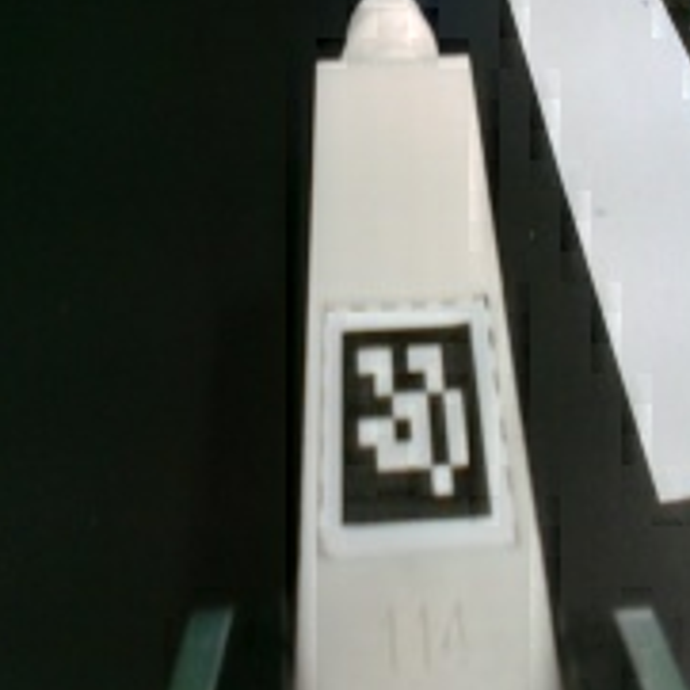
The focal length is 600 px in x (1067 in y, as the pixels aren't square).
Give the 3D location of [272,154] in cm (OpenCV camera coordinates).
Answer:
(-1.9, -2.9, 16.1)

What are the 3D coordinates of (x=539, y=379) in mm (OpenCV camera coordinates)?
(43, 4, 132)

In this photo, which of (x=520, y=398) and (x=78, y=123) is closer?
(x=520, y=398)

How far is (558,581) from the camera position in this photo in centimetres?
11.3

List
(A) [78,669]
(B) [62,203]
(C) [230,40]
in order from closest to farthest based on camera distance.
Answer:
(A) [78,669] < (B) [62,203] < (C) [230,40]

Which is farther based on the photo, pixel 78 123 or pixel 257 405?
pixel 78 123

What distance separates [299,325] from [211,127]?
4.9 cm

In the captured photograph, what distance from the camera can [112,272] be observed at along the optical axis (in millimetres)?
143

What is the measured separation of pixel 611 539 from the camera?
0.12 m

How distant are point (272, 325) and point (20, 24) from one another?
103 mm

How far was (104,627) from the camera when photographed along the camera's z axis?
0.357 feet

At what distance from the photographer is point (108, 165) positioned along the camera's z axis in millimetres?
158

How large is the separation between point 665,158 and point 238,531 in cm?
13.0

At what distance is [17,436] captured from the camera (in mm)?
125

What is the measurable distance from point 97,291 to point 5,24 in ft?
0.24

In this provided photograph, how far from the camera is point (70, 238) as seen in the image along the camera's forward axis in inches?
5.79

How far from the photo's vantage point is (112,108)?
0.17 meters

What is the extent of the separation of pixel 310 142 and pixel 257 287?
0.03 m

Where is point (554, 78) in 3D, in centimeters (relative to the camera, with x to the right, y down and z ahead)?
(6.4, -4.6, 17.9)

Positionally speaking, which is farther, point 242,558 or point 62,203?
point 62,203

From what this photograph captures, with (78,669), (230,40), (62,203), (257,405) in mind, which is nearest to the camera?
(78,669)

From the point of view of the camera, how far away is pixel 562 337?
13.7cm

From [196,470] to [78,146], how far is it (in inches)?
2.76
